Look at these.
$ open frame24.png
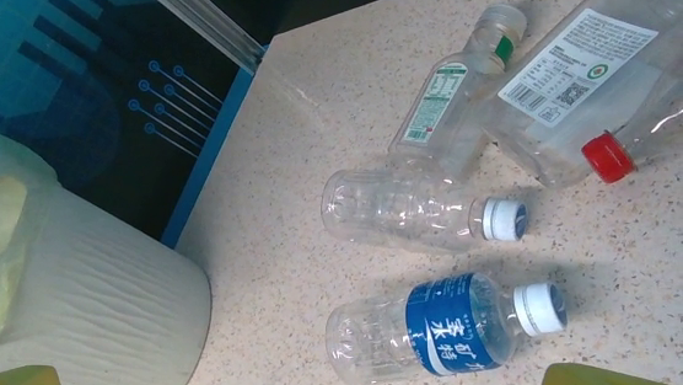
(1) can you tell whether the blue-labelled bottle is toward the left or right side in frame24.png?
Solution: right
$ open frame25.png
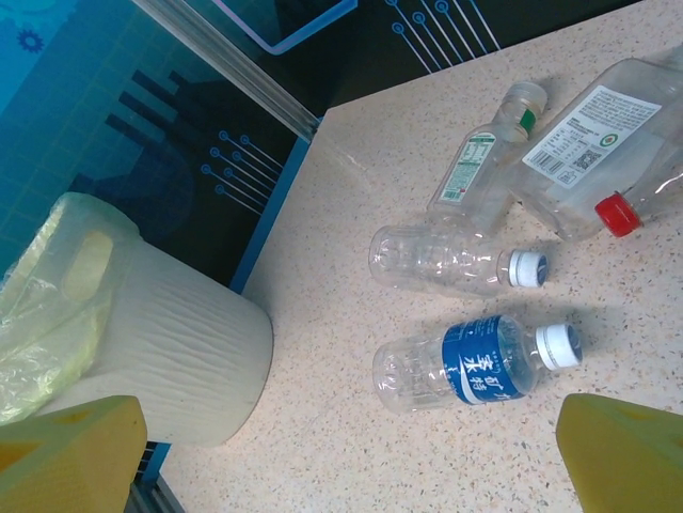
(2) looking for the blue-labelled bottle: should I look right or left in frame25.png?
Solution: right
